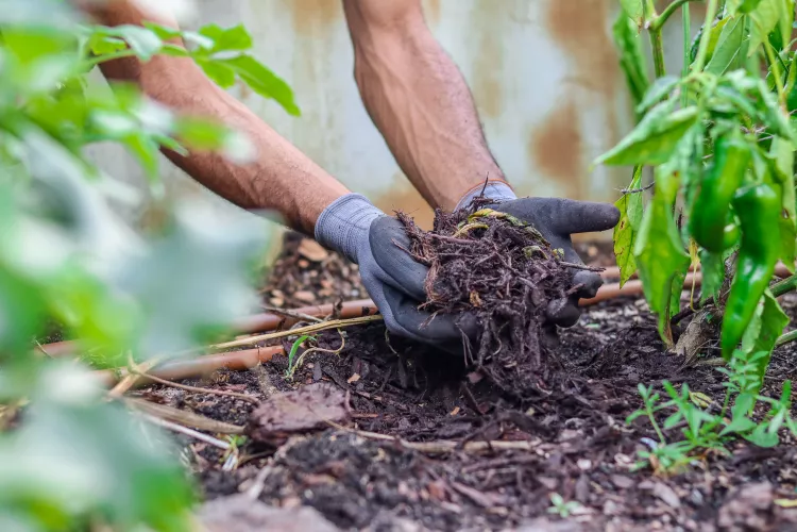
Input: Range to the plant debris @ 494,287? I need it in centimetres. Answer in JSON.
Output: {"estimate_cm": 95.0}
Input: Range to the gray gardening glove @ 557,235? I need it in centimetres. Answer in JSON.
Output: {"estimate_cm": 106.7}
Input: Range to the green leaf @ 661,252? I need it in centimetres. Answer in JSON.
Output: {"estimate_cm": 80.4}
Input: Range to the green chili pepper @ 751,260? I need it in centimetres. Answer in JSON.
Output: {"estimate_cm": 83.9}
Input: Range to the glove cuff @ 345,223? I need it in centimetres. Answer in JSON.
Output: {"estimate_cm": 115.7}
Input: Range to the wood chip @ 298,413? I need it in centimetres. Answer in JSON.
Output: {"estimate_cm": 88.2}
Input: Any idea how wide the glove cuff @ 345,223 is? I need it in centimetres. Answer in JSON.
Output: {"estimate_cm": 6.9}
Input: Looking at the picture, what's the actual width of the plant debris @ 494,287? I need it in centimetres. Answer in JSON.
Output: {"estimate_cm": 12.7}
